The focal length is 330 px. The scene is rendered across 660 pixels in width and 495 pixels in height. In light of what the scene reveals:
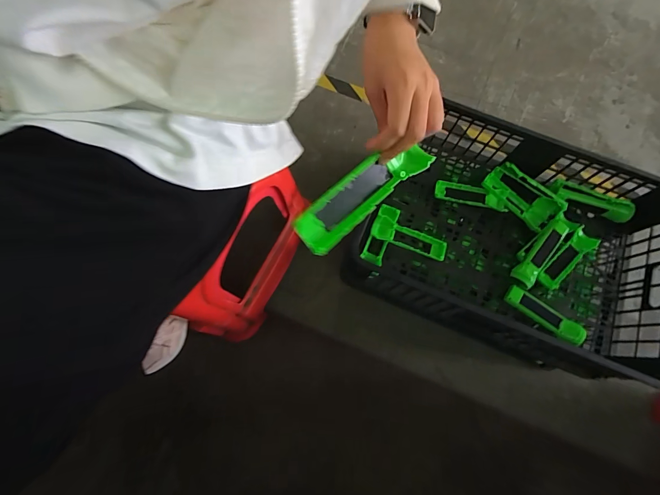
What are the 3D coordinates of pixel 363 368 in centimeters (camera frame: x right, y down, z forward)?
(8.4, 30.7, 84.6)

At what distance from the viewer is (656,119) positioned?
3.304ft

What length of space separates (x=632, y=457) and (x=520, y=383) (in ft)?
0.961

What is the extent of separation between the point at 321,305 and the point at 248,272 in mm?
235

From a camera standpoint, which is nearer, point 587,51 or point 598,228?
point 598,228

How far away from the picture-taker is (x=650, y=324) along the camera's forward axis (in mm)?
625

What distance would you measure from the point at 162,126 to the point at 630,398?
113.1 cm

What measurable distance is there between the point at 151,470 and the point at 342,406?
0.462 m

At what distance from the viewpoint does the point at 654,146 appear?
3.187ft

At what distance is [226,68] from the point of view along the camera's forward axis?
0.212m

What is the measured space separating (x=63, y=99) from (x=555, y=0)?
1444 millimetres

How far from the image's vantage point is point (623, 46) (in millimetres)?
1073

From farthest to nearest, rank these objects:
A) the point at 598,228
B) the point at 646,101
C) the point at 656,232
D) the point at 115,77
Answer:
the point at 646,101
the point at 598,228
the point at 656,232
the point at 115,77

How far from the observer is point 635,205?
29.51 inches

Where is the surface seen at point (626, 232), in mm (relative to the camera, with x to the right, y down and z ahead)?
(674, -34, 757)

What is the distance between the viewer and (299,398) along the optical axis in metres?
0.839

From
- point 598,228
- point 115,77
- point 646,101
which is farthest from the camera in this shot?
point 646,101

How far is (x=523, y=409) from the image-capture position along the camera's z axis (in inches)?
32.00

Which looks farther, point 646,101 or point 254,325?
point 646,101

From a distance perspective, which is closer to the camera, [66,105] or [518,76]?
[66,105]

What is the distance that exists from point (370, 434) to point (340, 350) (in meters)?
0.207

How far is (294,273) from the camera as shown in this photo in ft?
2.843

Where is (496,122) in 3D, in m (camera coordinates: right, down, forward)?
(0.344, -0.259, 0.689)
